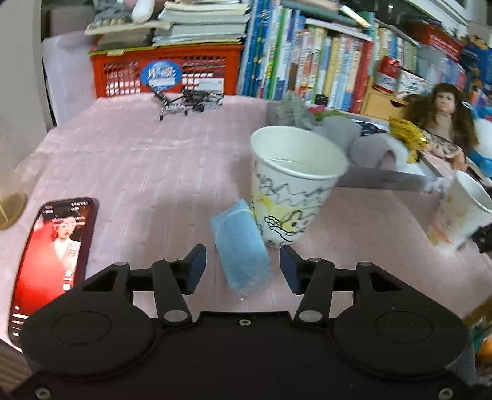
(1) Find a doodled paper cup. Give the pixel, then the depth in cm.
Solution: 294,188, 15.1cm
(2) Locate the phone with one point.
Solution: 55,255
(3) Find a red crate. Give the pixel, then the depth in cm.
Solution: 166,71, 47.4cm
